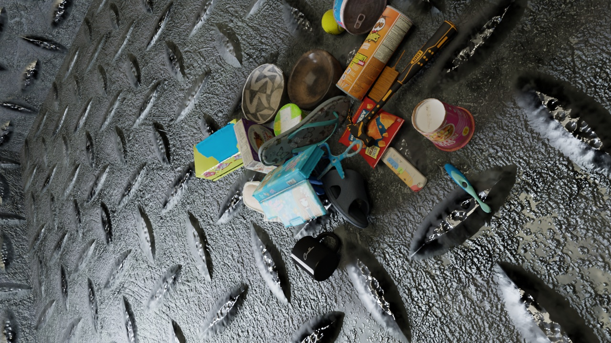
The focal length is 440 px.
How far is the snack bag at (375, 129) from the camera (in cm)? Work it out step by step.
Edges: (400, 117), (370, 166)
Real size across the line of sight ≈ 13.5 cm
Size in the image = √((400 − 370)² + (166 − 117)²) = 57 px
Distance = focal length × real size / size in the image = 440 × 13.5 / 57 = 104.2 cm
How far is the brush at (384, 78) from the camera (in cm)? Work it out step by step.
Edges: (404, 49), (372, 99)
Real size across the line of sight ≈ 14.0 cm
Size in the image = √((404 − 372)² + (99 − 49)²) = 59 px
Distance = focal length × real size / size in the image = 440 × 14.0 / 59 = 104.4 cm
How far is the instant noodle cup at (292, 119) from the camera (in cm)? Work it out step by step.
Edges: (275, 135), (307, 112)
Real size across the line of sight ≈ 10.5 cm
Size in the image = √((307 − 275)² + (135 − 112)²) = 39 px
Distance = focal length × real size / size in the image = 440 × 10.5 / 39 = 118.5 cm
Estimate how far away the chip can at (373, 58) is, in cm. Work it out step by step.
Edges: (401, 12), (348, 94)
Real size across the line of sight ≈ 23.3 cm
Size in the image = √((401 − 348)² + (94 − 12)²) = 98 px
Distance = focal length × real size / size in the image = 440 × 23.3 / 98 = 104.6 cm
